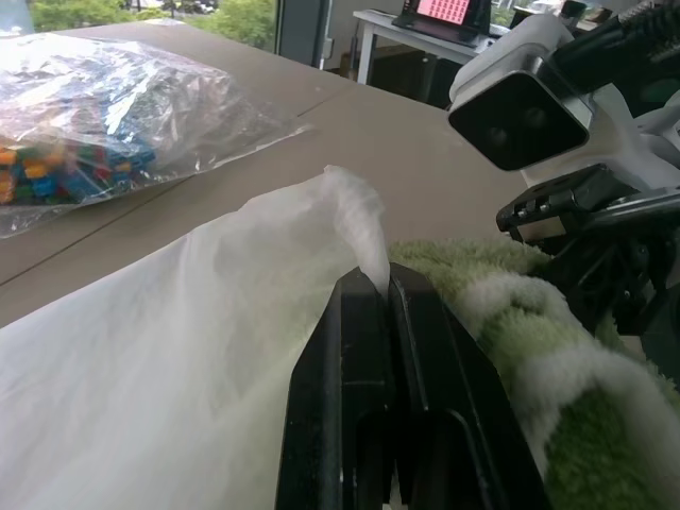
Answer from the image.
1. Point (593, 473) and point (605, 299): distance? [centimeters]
~8 centimeters
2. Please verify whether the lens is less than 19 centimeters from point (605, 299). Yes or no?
yes
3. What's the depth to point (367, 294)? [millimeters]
~76 millimeters
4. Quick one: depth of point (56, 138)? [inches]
~11 inches
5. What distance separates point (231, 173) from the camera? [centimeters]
~38 centimeters
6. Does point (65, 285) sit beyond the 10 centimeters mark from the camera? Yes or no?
yes
